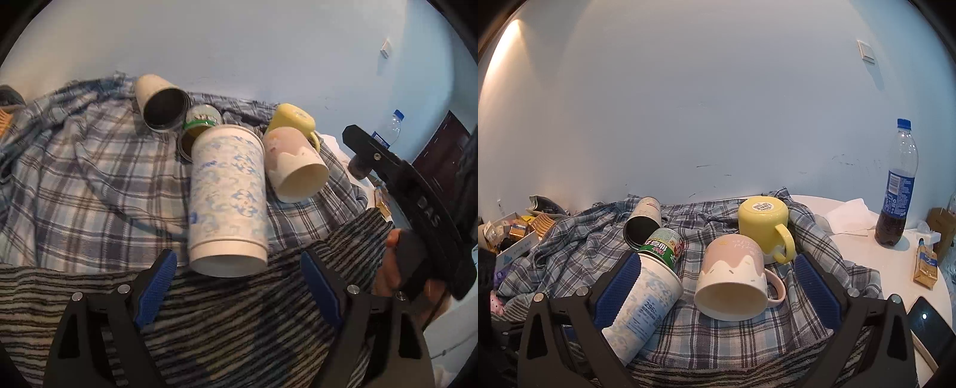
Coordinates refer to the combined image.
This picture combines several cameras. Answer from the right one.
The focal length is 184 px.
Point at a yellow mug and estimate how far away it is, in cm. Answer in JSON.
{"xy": [763, 228], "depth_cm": 26.2}
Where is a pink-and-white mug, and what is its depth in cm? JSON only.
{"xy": [732, 284], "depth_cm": 16.7}
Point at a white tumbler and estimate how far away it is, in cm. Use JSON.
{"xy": [644, 223], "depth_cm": 37.3}
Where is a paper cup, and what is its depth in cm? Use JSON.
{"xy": [645, 307], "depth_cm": 16.1}
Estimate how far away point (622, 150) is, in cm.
50.9
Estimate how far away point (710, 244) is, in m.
0.243
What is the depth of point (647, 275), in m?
0.186
